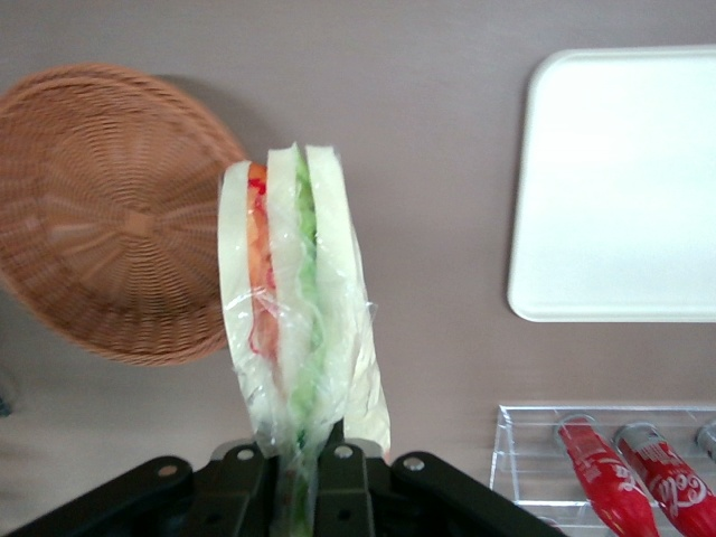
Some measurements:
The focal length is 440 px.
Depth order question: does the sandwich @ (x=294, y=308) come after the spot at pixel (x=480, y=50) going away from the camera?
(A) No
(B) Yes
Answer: A
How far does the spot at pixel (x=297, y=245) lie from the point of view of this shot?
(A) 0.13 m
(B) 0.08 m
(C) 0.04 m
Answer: A
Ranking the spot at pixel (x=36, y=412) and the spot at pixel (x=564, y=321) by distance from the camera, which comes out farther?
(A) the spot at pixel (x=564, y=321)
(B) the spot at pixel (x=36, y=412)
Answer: B
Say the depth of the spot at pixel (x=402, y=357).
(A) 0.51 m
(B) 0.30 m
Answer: A
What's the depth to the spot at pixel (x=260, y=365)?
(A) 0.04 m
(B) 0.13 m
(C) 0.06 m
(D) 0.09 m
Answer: B
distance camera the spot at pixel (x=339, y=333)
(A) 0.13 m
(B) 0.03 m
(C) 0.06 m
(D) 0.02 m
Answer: A
